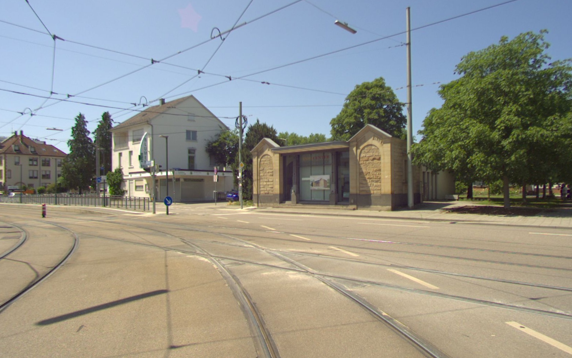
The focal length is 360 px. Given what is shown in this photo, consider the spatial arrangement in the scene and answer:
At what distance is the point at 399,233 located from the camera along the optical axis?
10782 millimetres

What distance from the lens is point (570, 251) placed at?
7.47m

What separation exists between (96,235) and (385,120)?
3615 centimetres

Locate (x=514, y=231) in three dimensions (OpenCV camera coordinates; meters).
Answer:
(6.70, 1.50, 10.74)

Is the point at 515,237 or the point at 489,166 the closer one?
the point at 515,237

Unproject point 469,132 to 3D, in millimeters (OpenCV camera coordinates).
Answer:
(9578, -2335, 19192)

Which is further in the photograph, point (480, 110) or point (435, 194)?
point (435, 194)

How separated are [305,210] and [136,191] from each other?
107ft

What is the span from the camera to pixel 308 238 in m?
10.1

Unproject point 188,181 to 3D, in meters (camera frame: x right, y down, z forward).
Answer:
(-11.57, 0.29, 42.85)

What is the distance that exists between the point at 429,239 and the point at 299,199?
1816 cm

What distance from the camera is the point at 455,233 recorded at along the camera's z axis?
10490 mm

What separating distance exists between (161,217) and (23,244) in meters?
9.38

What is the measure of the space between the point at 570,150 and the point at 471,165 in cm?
441

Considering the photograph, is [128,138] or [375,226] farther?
[128,138]

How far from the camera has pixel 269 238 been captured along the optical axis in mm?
10074

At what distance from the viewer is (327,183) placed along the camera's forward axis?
26.1 meters

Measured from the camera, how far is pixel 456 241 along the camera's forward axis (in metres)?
9.19

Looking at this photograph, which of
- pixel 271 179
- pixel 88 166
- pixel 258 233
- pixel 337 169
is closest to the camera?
pixel 258 233

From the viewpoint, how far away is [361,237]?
33.2 feet

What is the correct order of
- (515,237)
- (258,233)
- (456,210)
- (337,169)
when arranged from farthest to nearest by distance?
(337,169) > (456,210) > (258,233) > (515,237)

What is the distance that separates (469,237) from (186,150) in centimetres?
4347

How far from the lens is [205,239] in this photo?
33.6 ft
